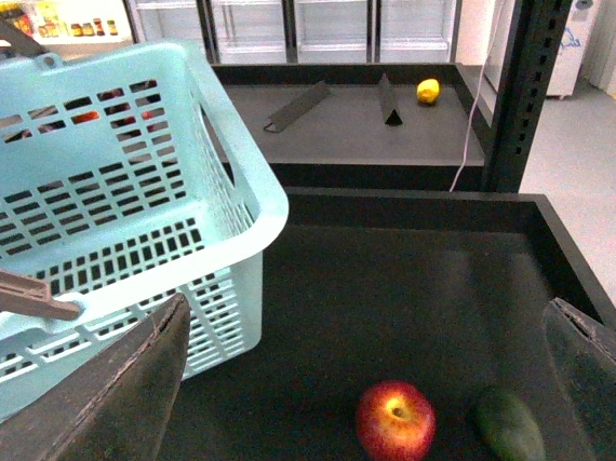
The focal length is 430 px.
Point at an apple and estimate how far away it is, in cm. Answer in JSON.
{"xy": [396, 422], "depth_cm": 41.8}
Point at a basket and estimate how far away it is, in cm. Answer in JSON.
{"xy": [116, 232], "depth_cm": 48.4}
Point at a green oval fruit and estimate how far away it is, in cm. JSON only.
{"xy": [509, 429], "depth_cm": 43.0}
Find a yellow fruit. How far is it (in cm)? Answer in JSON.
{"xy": [428, 91], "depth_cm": 129.2}
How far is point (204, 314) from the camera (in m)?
0.304
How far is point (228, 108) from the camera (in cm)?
32.7
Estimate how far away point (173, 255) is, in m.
0.480
